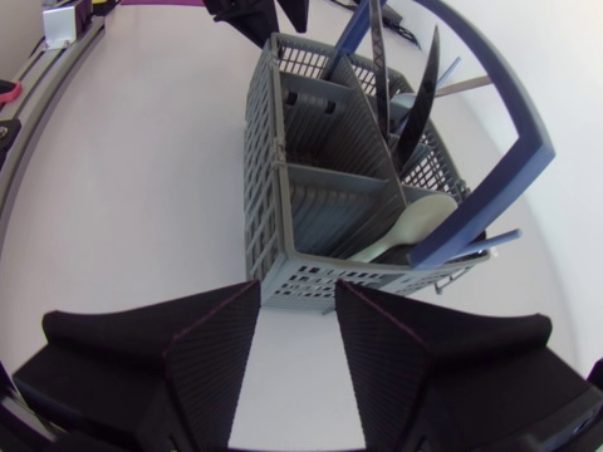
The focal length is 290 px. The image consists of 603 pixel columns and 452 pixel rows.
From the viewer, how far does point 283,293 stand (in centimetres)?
16.8

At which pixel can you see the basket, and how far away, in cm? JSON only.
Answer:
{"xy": [325, 188], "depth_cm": 17.4}

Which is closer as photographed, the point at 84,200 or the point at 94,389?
the point at 94,389

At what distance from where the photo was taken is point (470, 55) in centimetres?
62.2

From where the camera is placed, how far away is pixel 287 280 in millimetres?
147

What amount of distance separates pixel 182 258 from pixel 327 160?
0.153 meters

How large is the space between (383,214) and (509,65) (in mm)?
119

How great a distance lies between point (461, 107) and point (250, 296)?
0.777 meters

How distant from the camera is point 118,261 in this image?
0.196 m

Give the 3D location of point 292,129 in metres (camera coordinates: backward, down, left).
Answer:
(-0.248, -0.086, 0.009)

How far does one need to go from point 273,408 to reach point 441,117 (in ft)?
1.985

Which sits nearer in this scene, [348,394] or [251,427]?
[251,427]

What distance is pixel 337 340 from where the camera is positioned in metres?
0.231

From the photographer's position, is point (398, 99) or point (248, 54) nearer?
point (398, 99)

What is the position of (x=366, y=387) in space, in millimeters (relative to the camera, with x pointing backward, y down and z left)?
(-76, 49, -20)

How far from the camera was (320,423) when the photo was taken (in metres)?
0.190

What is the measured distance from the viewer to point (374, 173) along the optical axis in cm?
19.2

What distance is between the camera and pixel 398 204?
0.553ft
